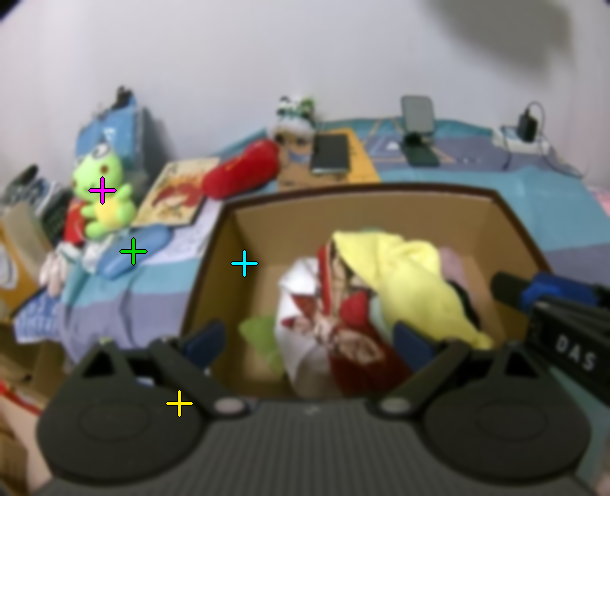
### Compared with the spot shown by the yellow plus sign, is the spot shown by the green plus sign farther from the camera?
yes

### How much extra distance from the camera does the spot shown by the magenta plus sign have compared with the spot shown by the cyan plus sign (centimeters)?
about 8.6 centimetres

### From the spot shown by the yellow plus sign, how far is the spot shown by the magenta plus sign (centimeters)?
about 54.9 centimetres

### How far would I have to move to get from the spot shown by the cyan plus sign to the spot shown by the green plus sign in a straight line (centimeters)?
about 22.8 centimetres

